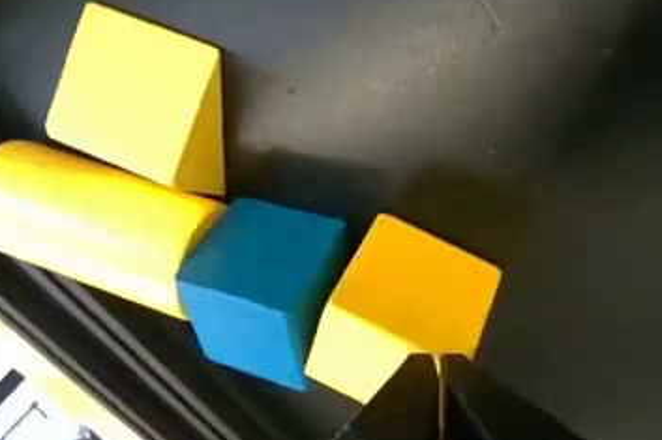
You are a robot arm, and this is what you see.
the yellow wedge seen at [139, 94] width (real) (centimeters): 3.2
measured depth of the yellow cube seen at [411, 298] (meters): 0.117
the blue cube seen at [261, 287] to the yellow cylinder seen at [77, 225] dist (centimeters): 4.6
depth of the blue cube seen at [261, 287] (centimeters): 12.4
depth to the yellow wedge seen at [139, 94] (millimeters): 117
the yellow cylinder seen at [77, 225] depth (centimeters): 13.3
